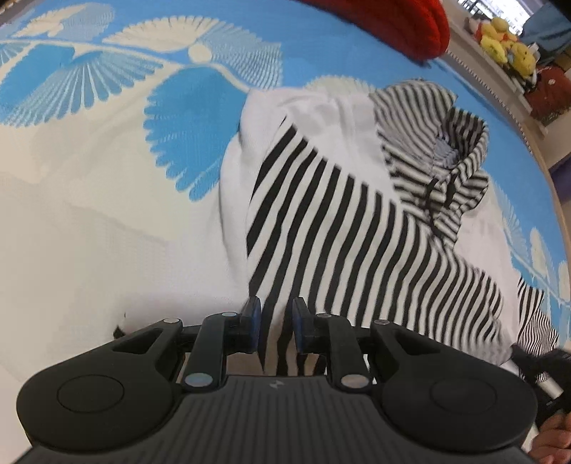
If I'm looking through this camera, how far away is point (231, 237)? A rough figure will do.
Approx. 20 cm.
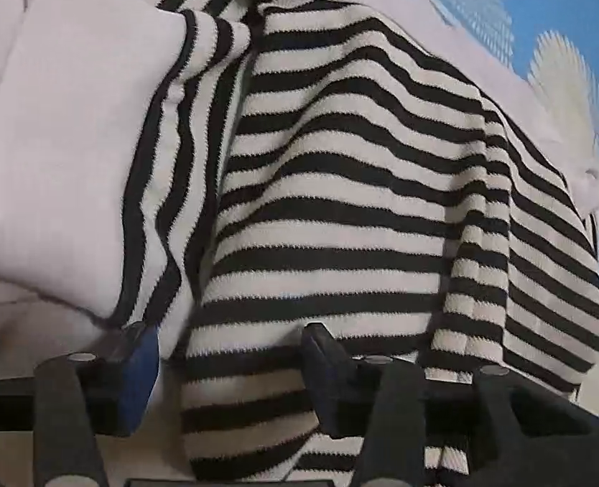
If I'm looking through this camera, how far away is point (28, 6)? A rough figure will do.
Approx. 15 cm.
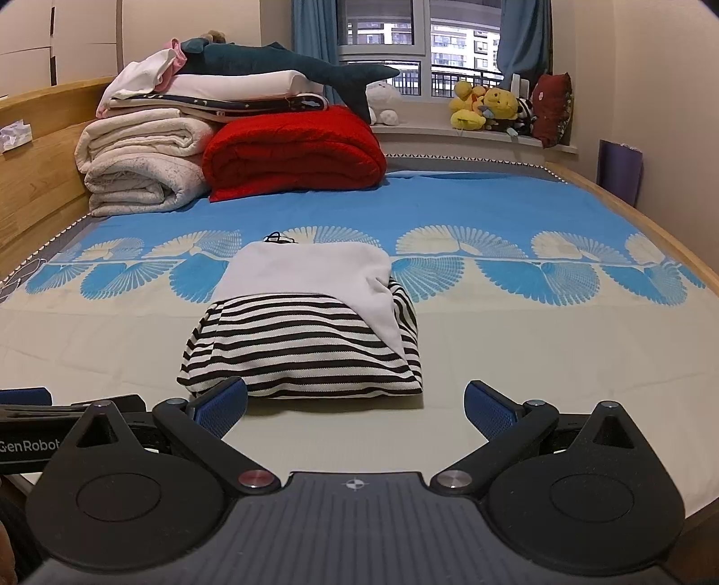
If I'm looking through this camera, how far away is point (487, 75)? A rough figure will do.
Approx. 177 cm.
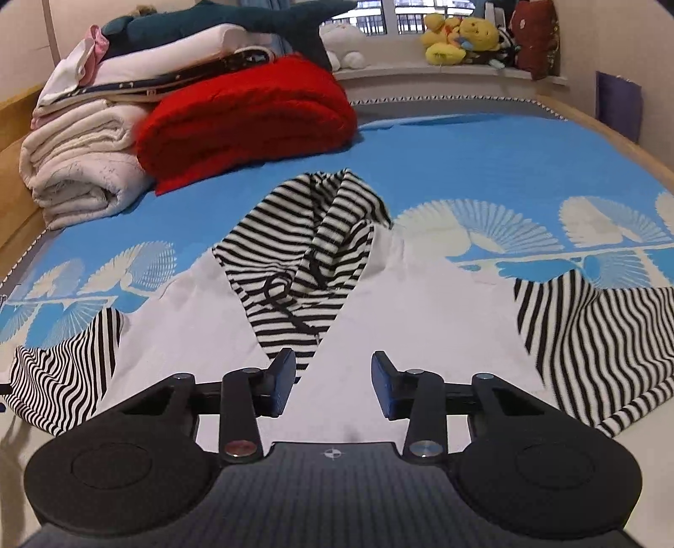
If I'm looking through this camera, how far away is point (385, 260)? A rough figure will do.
Approx. 40 cm.
